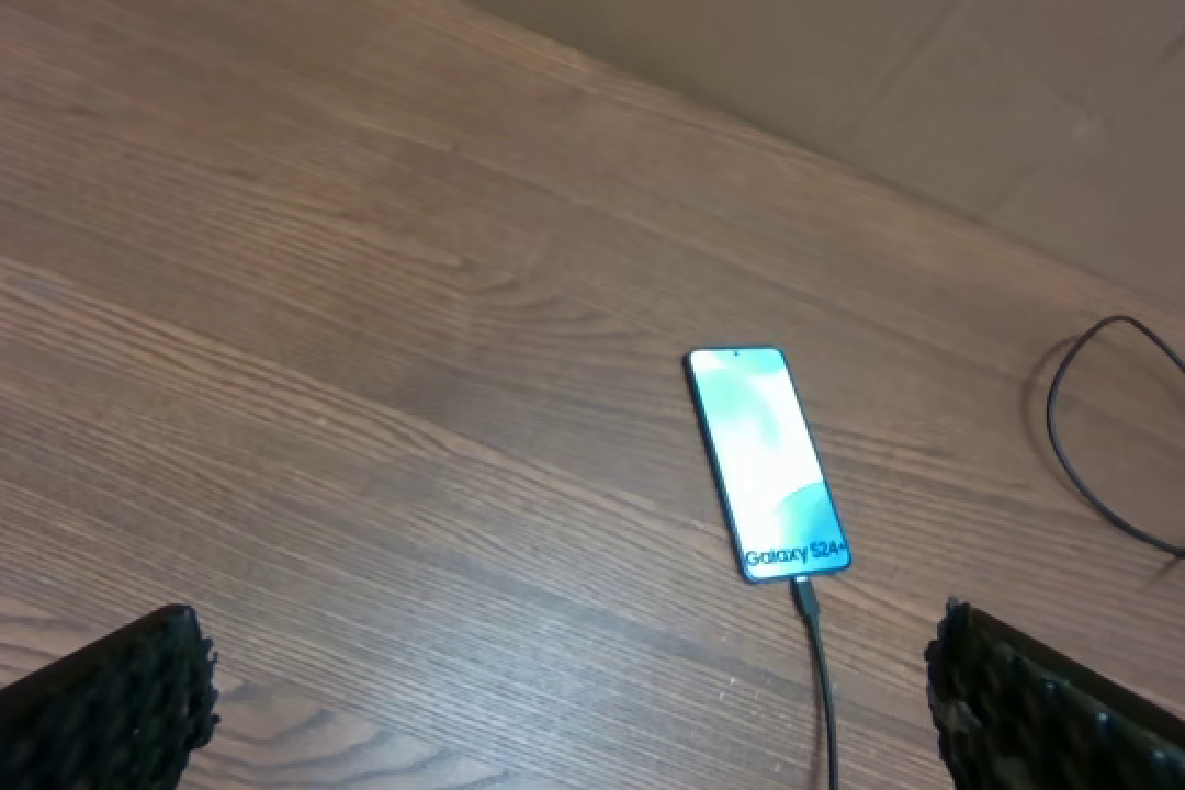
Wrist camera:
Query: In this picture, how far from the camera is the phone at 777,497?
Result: The phone at 777,497 appears at a camera distance of 44.8 cm.
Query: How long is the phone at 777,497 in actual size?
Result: The actual length of the phone at 777,497 is close to 15.7 cm.
